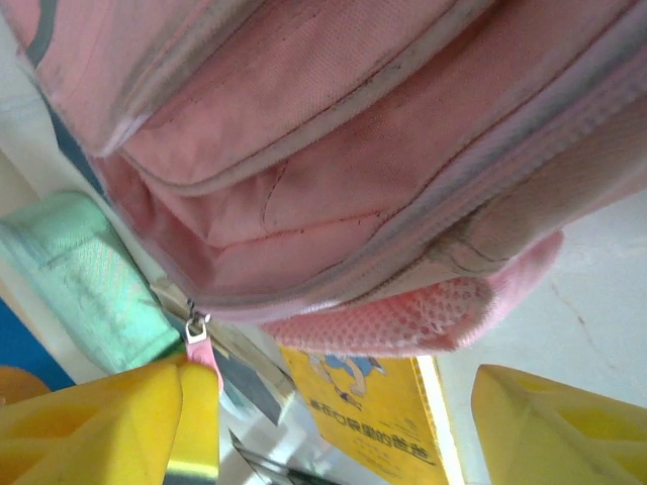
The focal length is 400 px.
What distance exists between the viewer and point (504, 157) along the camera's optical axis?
0.204ft

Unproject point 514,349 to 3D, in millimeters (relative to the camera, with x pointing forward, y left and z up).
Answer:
(180, -89, -50)

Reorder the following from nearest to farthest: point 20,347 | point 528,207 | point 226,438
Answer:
1. point 528,207
2. point 20,347
3. point 226,438

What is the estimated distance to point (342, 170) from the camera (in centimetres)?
11.0

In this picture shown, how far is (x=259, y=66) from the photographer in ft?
0.374

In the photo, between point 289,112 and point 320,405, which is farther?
point 320,405

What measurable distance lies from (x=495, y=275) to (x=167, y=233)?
146mm

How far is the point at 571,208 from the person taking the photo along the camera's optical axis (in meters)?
0.063

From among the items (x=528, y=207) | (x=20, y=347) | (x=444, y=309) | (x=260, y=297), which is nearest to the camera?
(x=528, y=207)

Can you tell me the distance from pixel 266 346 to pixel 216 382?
0.713 ft

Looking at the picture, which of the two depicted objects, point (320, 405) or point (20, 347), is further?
point (20, 347)

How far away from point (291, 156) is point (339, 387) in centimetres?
21.2

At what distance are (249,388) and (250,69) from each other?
0.395m

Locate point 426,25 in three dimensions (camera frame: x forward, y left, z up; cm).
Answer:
(8.1, -2.2, 4.4)

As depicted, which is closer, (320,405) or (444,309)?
(444,309)

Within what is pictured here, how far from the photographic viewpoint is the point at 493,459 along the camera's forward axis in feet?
0.275

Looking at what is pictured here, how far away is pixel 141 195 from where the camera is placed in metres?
0.197

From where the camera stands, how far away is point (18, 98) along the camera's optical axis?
0.439m

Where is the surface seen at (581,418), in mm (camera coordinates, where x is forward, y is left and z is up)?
(67, -44, -30)

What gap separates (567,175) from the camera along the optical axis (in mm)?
60

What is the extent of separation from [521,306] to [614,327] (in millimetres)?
32

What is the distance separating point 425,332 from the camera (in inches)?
3.91

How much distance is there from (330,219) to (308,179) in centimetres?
1.7
